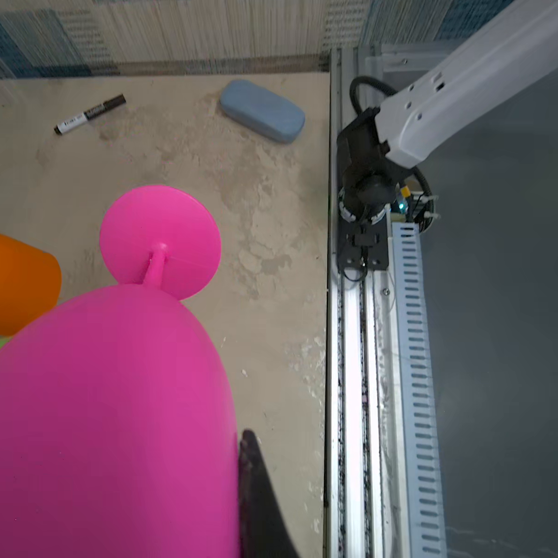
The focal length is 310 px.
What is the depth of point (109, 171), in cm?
56.8
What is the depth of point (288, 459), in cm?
39.9
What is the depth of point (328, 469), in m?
0.394
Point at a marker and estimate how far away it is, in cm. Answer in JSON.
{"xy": [91, 113], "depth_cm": 60.3}
